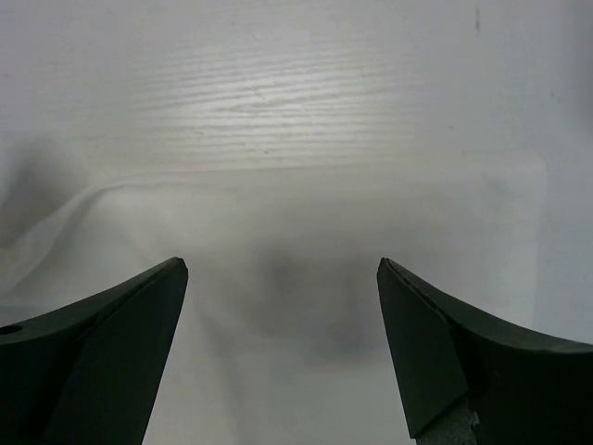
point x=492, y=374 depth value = 64mm
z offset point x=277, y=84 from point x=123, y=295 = 119mm
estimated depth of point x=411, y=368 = 108mm
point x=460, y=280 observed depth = 236mm
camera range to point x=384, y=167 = 225mm
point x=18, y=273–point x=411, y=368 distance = 260mm
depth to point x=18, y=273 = 242mm
